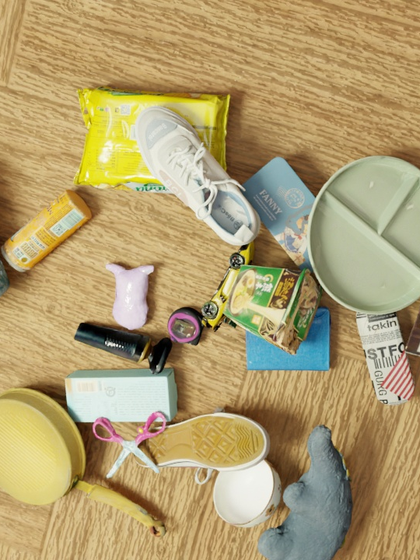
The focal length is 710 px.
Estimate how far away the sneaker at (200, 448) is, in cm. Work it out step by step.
Edge pixels: (157, 466), (266, 430)
True size across the view ≈ 18.0 cm
Size in pixels = √((266 − 157)² + (466 − 430)²) = 115 px
Depth = focal length × true size / size in pixels = 710 × 18.0 / 115 = 111.1 cm
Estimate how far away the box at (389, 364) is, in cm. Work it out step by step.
Edge pixels: (374, 315), (398, 404)
True size across the view ≈ 14.0 cm
Size in pixels = √((398 − 374)² + (404 − 315)²) = 92 px
Depth = focal length × true size / size in pixels = 710 × 14.0 / 92 = 108.0 cm
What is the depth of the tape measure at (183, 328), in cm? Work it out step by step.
Edge pixels: (185, 306), (185, 343)
True size across the view ≈ 5.8 cm
Size in pixels = 343 − 306 = 37 px
Depth = focal length × true size / size in pixels = 710 × 5.8 / 37 = 111.3 cm
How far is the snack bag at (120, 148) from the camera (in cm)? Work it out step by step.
Edge pixels: (85, 137), (226, 146)
True size across the view ≈ 21.3 cm
Size in pixels = √((226 − 85)² + (146 − 137)²) = 141 px
Depth = focal length × true size / size in pixels = 710 × 21.3 / 141 = 107.3 cm
